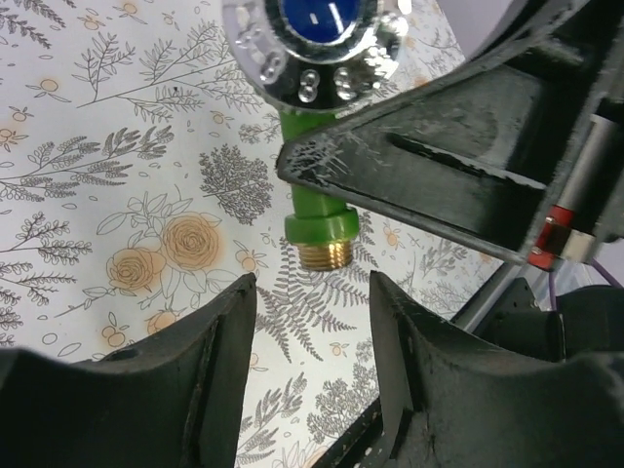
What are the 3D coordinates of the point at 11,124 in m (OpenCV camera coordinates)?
(-0.174, -0.063, 0.214)

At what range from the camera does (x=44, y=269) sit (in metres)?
0.207

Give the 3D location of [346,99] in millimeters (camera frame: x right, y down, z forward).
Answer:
(6, -29, 81)

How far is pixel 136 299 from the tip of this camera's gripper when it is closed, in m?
0.136

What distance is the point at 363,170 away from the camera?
0.393 ft

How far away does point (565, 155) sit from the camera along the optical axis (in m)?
0.107

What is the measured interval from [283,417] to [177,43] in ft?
0.940

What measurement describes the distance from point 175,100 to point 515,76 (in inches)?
9.21

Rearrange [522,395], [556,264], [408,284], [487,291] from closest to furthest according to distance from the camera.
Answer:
[522,395]
[556,264]
[408,284]
[487,291]

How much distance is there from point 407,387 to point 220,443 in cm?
4.7

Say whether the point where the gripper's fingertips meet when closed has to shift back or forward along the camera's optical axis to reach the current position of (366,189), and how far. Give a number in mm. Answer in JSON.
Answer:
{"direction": "back", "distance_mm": 29}

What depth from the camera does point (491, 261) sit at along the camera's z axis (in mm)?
467

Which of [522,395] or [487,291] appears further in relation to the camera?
[487,291]

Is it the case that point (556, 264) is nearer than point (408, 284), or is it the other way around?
point (556, 264)

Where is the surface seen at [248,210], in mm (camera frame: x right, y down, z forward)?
(-53, -19, 289)

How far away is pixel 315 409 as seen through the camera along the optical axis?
281 millimetres

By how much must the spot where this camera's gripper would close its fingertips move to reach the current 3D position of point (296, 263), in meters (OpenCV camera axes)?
(-0.015, 0.003, 0.154)

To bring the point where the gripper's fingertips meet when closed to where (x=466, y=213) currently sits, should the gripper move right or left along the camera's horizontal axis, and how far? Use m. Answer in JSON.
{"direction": "right", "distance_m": 0.049}

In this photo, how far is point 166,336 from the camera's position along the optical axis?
0.088 meters

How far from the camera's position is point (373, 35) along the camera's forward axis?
7.5cm

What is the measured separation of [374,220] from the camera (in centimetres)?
36.5

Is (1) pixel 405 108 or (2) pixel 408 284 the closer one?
(1) pixel 405 108

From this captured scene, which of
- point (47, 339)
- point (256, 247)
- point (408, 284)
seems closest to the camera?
point (47, 339)

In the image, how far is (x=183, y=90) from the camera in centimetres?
28.2

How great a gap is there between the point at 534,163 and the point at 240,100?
0.247 metres

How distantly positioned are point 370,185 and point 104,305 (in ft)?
0.592

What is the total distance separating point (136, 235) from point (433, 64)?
43.7 cm
